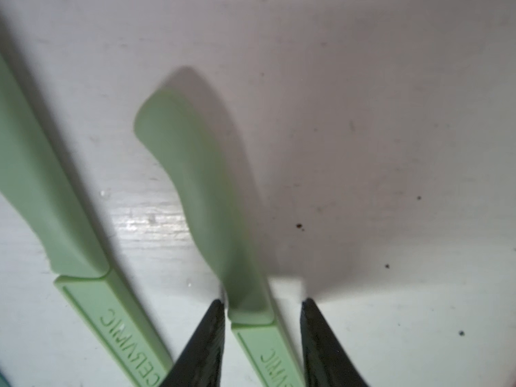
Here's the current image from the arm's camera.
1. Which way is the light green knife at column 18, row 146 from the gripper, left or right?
I'm going with left.
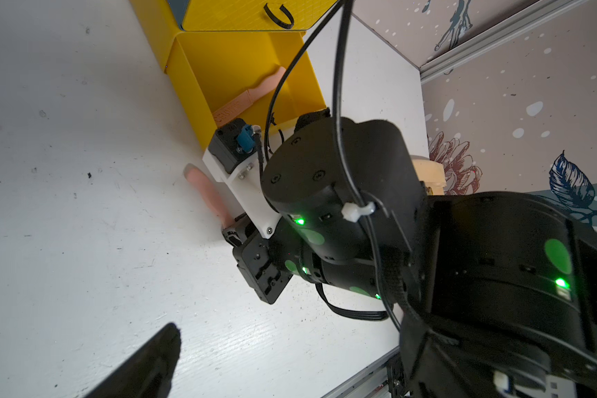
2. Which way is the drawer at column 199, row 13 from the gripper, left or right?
I'm going with left.
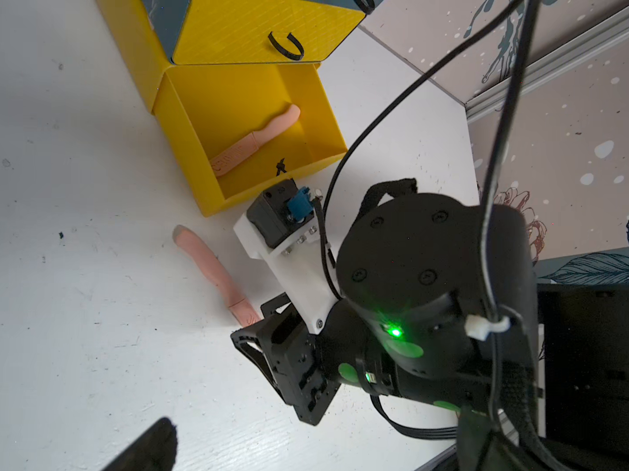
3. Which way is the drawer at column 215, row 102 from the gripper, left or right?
I'm going with left.
